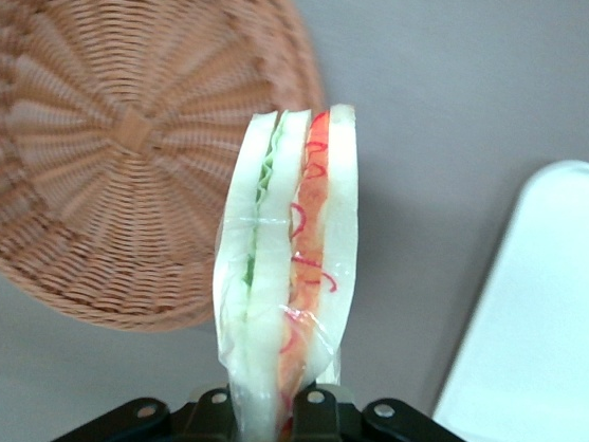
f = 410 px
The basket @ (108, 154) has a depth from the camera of 33.4 centimeters.
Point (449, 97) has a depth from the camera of 29.6 centimeters.
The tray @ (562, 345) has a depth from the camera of 32.4 centimeters.
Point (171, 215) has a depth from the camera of 33.6 centimeters.
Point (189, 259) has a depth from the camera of 33.8 centimeters.
